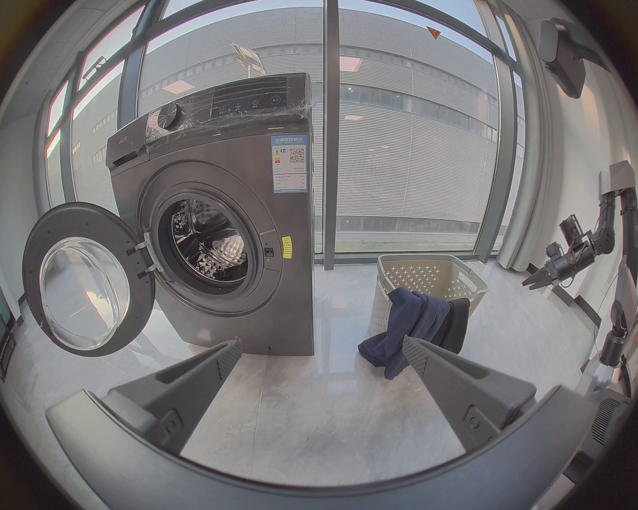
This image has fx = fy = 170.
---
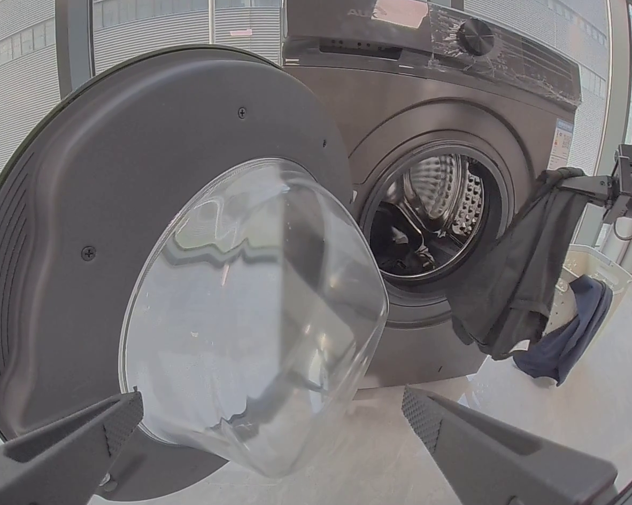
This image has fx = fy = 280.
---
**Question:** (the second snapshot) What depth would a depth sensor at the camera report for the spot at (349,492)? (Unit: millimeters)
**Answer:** about 468 mm

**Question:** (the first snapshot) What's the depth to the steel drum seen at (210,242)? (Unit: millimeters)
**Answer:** about 704 mm

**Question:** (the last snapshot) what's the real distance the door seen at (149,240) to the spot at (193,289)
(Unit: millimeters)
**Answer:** about 45 mm

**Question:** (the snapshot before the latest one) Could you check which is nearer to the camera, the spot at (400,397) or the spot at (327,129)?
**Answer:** the spot at (400,397)

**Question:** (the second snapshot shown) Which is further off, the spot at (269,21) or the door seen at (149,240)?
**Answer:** the spot at (269,21)

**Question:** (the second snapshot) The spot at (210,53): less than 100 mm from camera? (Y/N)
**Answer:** N

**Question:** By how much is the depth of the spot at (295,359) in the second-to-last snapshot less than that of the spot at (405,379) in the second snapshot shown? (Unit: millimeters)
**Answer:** 93 mm

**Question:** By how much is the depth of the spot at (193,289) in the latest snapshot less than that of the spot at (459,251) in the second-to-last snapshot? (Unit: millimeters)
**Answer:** 1190 mm

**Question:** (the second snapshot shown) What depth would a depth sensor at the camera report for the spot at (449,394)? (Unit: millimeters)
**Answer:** about 716 mm

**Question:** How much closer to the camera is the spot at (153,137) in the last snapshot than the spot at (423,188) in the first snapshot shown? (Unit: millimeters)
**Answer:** 971 mm

